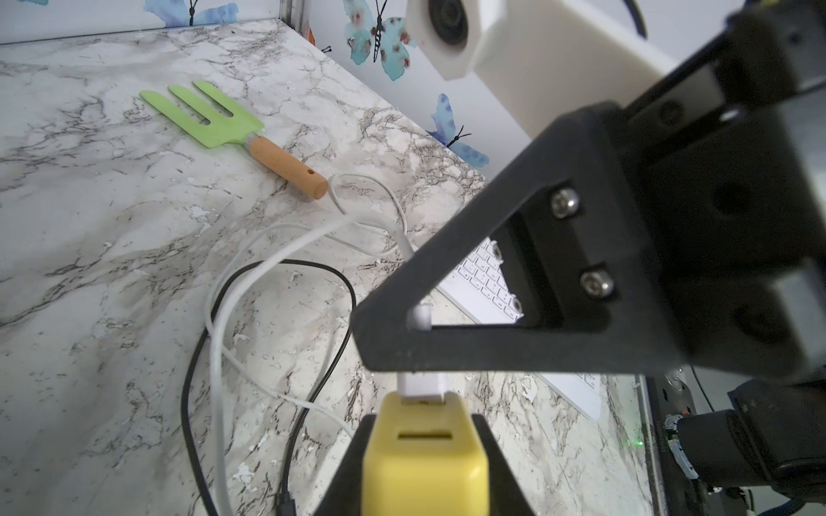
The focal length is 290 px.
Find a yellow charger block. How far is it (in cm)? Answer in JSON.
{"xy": [426, 457], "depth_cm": 6.2}
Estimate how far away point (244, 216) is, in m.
0.261
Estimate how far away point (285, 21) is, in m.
0.508
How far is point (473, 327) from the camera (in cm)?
7.0
